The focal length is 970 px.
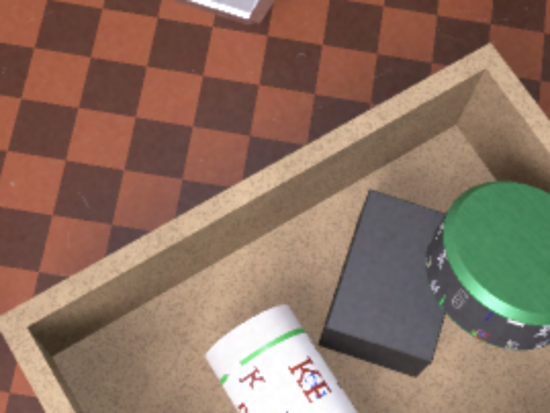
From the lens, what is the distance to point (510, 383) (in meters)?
0.540

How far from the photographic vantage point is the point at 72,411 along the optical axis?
453mm

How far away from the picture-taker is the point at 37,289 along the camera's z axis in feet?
1.802

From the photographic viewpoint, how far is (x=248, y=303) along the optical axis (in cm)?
54.9

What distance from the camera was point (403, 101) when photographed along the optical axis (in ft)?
1.701

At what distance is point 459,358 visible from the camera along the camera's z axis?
0.544m

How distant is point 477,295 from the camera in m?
0.457
